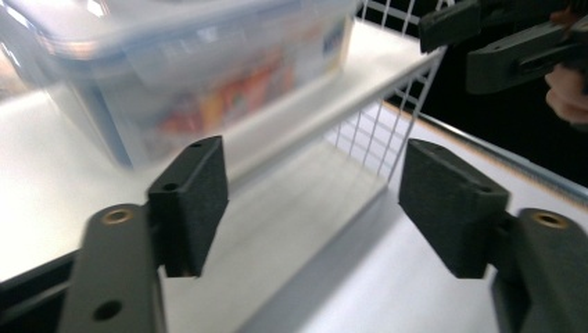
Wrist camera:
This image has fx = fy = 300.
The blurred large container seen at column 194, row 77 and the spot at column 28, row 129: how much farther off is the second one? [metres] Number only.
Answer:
0.034
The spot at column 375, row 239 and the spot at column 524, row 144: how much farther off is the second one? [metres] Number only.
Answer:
0.686
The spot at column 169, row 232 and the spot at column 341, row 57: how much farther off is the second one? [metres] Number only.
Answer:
0.154
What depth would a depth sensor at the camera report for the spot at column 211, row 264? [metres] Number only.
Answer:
0.317
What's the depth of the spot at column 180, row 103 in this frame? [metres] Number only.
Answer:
0.143
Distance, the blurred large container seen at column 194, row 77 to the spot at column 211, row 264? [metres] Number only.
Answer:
0.233
